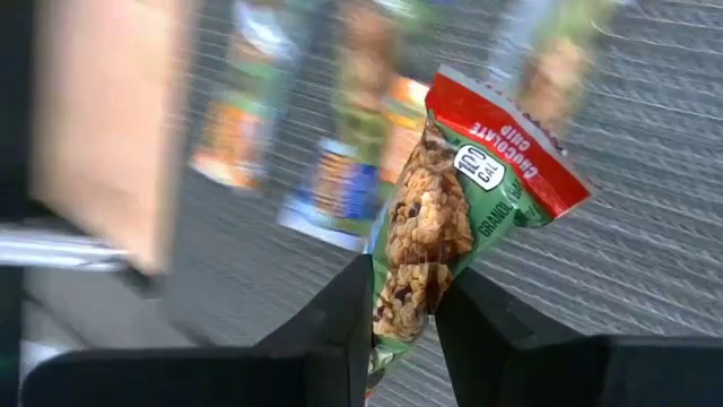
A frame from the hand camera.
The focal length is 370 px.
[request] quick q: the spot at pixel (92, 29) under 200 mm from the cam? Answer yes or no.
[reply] no
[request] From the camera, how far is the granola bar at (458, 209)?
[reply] 83 mm
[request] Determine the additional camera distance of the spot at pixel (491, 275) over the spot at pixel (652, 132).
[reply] 35 mm
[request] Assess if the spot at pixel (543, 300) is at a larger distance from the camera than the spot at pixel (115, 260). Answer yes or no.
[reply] no
